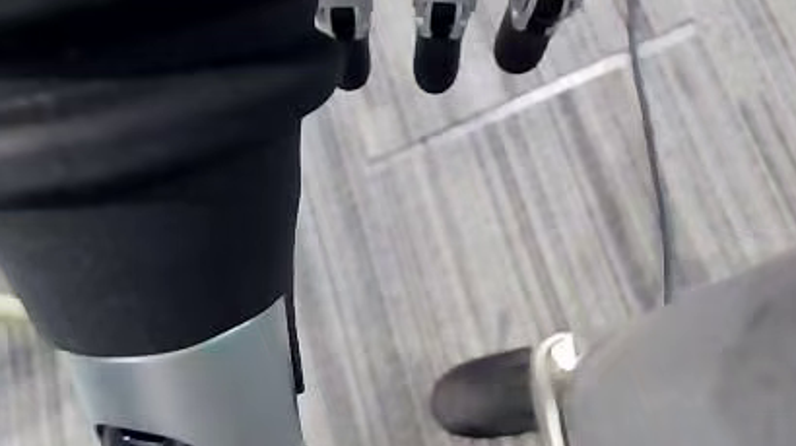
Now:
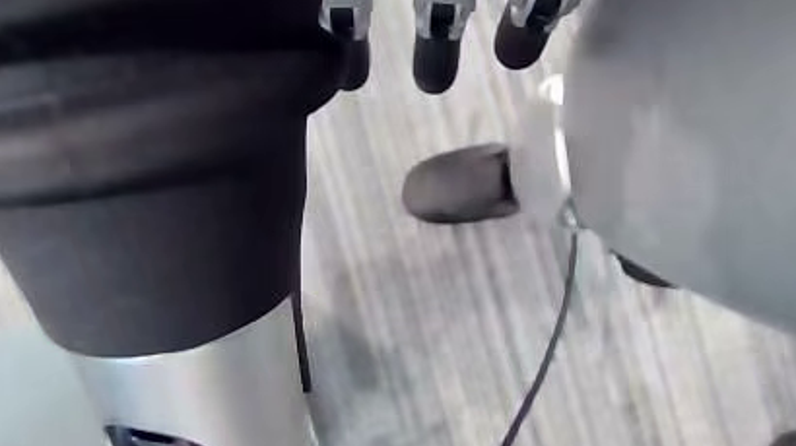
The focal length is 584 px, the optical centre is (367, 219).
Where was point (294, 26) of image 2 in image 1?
on the gripper
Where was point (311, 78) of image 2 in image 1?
on the gripper
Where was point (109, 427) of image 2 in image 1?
on the gripper
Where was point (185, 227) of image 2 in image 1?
on the gripper
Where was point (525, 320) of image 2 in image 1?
out of view
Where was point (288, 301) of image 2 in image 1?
on the gripper
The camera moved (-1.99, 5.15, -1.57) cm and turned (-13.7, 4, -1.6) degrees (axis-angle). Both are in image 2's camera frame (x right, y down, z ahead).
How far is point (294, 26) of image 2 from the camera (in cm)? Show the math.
Same point in image 1: it moves with the camera, so can't triangulate
Estimated depth ≈ 5.1 cm
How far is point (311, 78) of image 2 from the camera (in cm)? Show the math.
Same point in image 1: it moves with the camera, so can't triangulate
Estimated depth ≈ 5.3 cm
